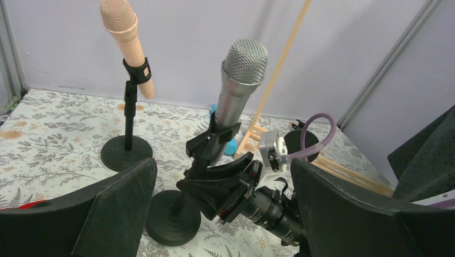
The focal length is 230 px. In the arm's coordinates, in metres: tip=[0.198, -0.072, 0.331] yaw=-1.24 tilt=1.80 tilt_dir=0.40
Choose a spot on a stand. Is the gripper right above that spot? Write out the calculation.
Stand: pixel (127, 149)
Going straight down, the gripper lands: below the image
Error right in the image ≈ -0.148 m
Error up in the image ≈ 0.288 m
Image right, in the arm's axes = (cos(yaw), sin(yaw)) = (cos(-1.24), sin(-1.24)) = (0.325, -0.946)
Image up, in the arm's axes = (-sin(yaw), cos(yaw)) = (0.946, 0.325)
Move = error right · image right + error up · image up = -0.148 · (0.325, -0.946) + 0.288 · (0.946, 0.325) = (0.224, 0.234) m
Goal = tip + move = (0.198, -0.072) + (0.224, 0.234) = (0.422, 0.162) m
Length of the move = √(0.224² + 0.234²) = 0.324 m
Lined up (within 0.02 m)? 0.324 ≥ 0.02, so no
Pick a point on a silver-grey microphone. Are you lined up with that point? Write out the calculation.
Silver-grey microphone: pixel (243, 64)
Going straight down, the gripper lands: below the image
Error right in the image ≈ 0.011 m
Error up in the image ≈ 0.119 m
Image right, in the arm's axes = (cos(yaw), sin(yaw)) = (cos(-1.24), sin(-1.24)) = (0.325, -0.946)
Image up, in the arm's axes = (-sin(yaw), cos(yaw)) = (0.946, 0.325)
Move = error right · image right + error up · image up = 0.011 · (0.325, -0.946) + 0.119 · (0.946, 0.325) = (0.116, 0.028) m
Goal = tip + move = (0.198, -0.072) + (0.116, 0.028) = (0.314, -0.044) m
Length of the move = √(0.116² + 0.028²) = 0.119 m
Lined up (within 0.02 m)? 0.119 ≥ 0.02, so no
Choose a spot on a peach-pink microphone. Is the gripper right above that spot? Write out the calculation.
Peach-pink microphone: pixel (119, 16)
Going straight down, the gripper lands: below the image
Error right in the image ≈ -0.158 m
Error up in the image ≈ 0.248 m
Image right, in the arm's axes = (cos(yaw), sin(yaw)) = (cos(-1.24), sin(-1.24)) = (0.325, -0.946)
Image up, in the arm's axes = (-sin(yaw), cos(yaw)) = (0.946, 0.325)
Move = error right · image right + error up · image up = -0.158 · (0.325, -0.946) + 0.248 · (0.946, 0.325) = (0.183, 0.230) m
Goal = tip + move = (0.198, -0.072) + (0.183, 0.230) = (0.381, 0.158) m
Length of the move = √(0.183² + 0.230²) = 0.294 m
Lined up (within 0.02 m)? 0.294 ≥ 0.02, so no
